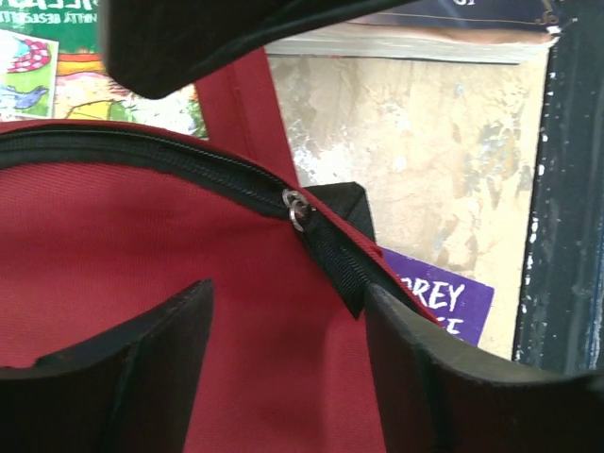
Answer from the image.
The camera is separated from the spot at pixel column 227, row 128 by 7.4in.
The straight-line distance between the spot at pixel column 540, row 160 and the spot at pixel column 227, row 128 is 8.9in.
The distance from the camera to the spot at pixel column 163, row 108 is 7.4in.
